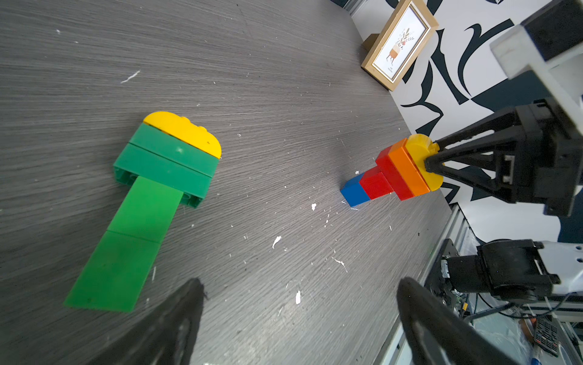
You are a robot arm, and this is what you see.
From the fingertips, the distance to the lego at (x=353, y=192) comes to 235 millimeters.
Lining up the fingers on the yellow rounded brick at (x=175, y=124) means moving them 104 millimeters to the left and 46 millimeters up.
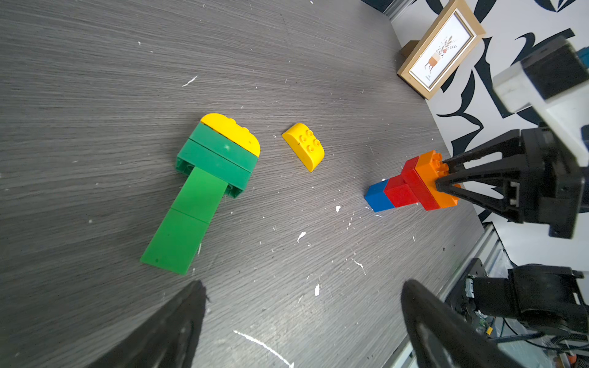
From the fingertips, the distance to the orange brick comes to 229 millimeters.
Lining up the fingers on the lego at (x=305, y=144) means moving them 8 millimeters to the right and 0 millimeters up.
